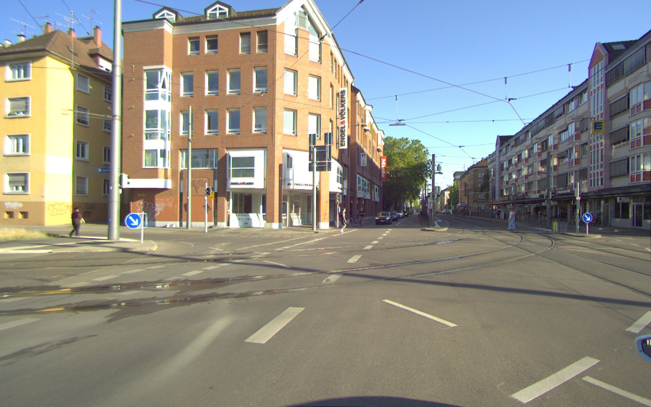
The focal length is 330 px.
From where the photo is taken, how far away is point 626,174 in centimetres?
3158

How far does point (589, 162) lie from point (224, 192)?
131 ft

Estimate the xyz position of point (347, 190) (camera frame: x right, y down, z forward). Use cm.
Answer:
(233, -174, 3986)

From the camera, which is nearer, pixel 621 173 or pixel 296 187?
pixel 296 187

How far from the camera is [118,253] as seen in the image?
1082 cm

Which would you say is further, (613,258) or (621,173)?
(621,173)

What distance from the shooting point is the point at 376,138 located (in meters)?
66.3

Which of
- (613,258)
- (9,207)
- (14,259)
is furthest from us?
(9,207)

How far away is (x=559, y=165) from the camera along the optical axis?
4693 cm

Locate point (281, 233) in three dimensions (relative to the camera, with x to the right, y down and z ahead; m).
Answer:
(-3.03, 1.72, 22.00)

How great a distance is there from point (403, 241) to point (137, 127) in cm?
2523

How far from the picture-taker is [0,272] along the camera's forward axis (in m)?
7.72

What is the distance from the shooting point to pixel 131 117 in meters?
28.7

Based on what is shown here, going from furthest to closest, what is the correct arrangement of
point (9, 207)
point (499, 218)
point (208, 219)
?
point (499, 218) > point (9, 207) > point (208, 219)

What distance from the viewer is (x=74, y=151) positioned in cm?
3246

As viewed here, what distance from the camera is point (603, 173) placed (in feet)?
116

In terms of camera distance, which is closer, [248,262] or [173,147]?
[248,262]

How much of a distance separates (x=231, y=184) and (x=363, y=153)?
23816 millimetres

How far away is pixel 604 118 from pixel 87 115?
176 feet

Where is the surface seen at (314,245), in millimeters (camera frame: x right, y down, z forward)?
(-552, 1562, 13881)

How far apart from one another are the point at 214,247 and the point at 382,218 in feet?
93.7

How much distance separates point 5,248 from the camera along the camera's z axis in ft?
38.6

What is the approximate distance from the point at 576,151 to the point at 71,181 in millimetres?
56972
